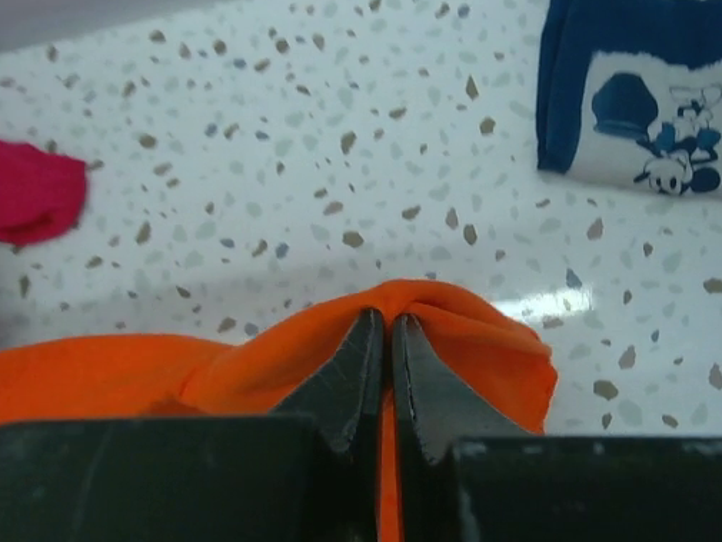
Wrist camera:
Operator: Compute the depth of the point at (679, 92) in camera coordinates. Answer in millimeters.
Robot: ~496 mm.
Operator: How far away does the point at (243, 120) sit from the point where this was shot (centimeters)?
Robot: ~59.4 cm.
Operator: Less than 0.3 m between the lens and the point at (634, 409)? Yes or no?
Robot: No.
